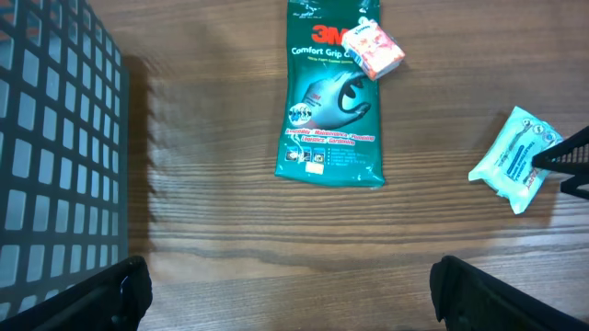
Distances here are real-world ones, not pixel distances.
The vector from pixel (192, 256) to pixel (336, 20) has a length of 38.1 cm.
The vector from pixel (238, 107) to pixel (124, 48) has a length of 20.3 cm.
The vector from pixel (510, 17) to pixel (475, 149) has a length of 22.9 cm.
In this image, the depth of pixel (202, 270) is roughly 36.9 cm.
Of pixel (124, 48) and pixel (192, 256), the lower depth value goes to pixel (192, 256).
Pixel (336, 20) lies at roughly 43.5 cm from the camera.
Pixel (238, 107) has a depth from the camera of 42.1 cm.
